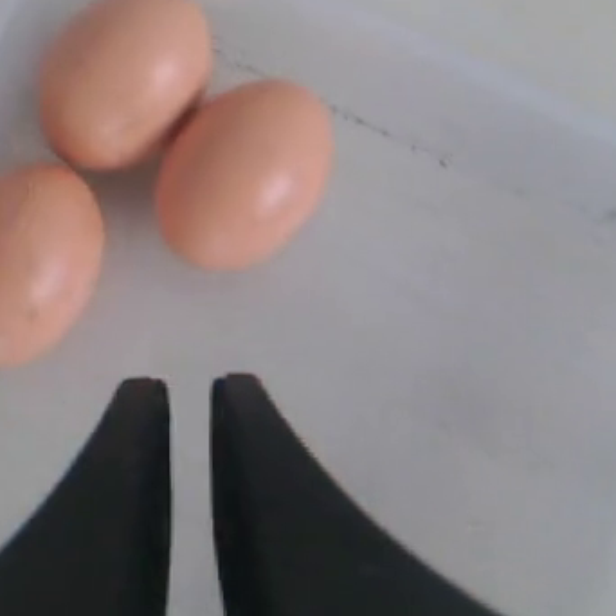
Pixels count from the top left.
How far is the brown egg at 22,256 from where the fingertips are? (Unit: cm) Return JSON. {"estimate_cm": 12}
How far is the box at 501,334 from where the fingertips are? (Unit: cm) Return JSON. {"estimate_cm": 18}
